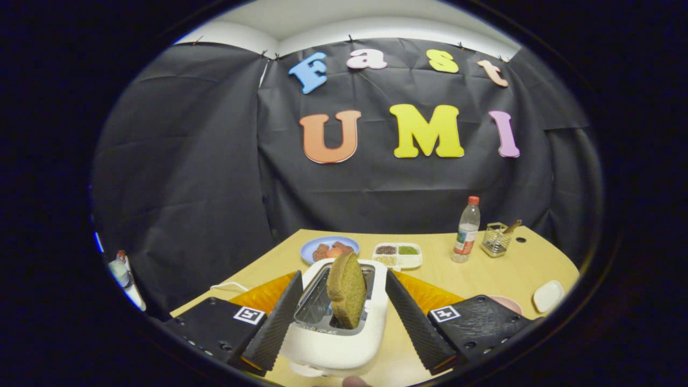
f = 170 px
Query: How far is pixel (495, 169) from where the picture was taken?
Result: 65.9cm
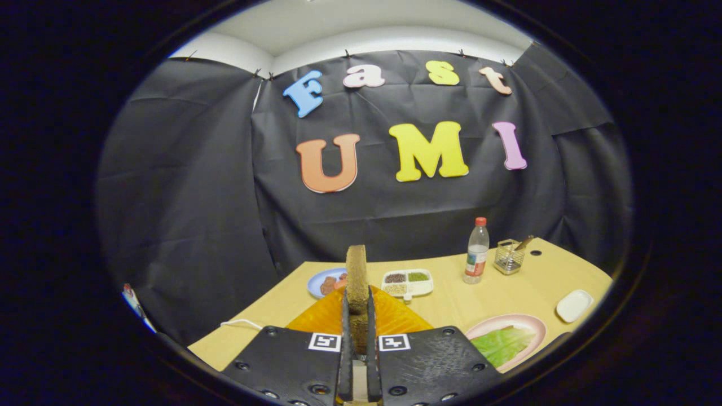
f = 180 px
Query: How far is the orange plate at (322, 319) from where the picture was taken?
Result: 8.4cm
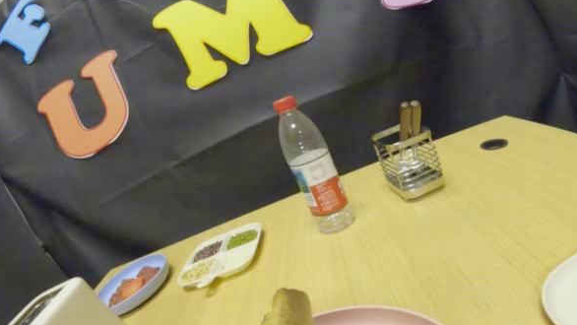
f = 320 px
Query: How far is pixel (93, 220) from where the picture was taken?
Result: 84.4cm
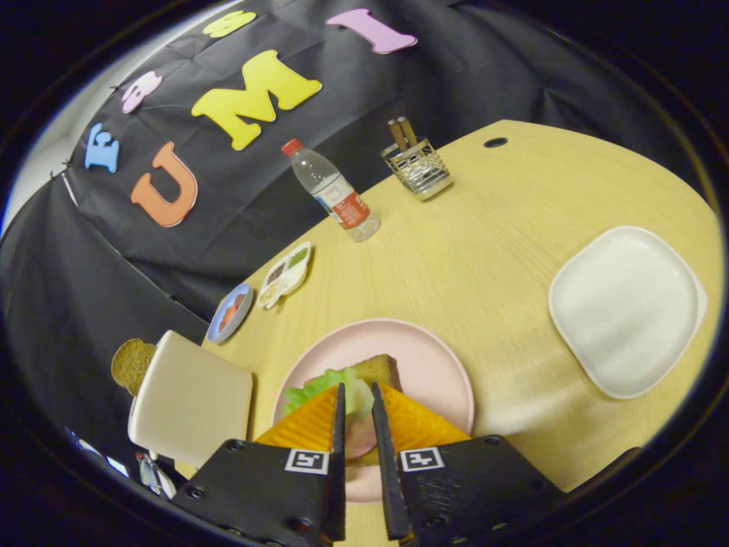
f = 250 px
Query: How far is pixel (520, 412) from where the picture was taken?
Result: 11.8cm
